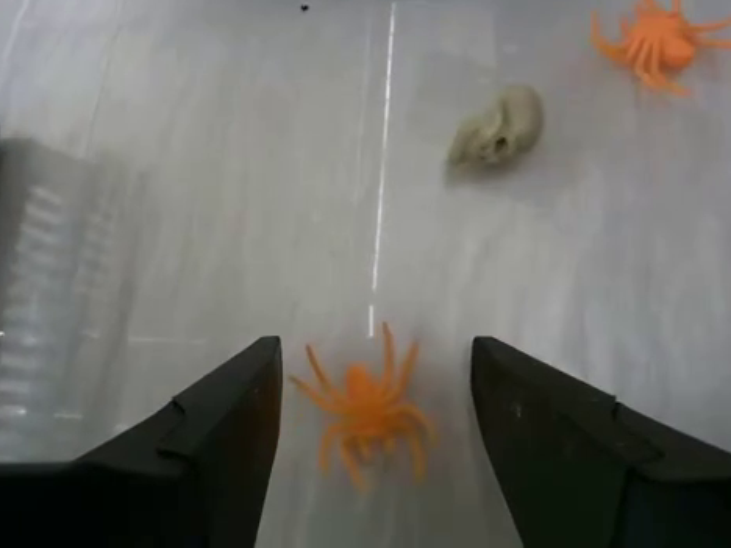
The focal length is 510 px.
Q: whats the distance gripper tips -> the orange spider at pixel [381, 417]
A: about 1.3 cm
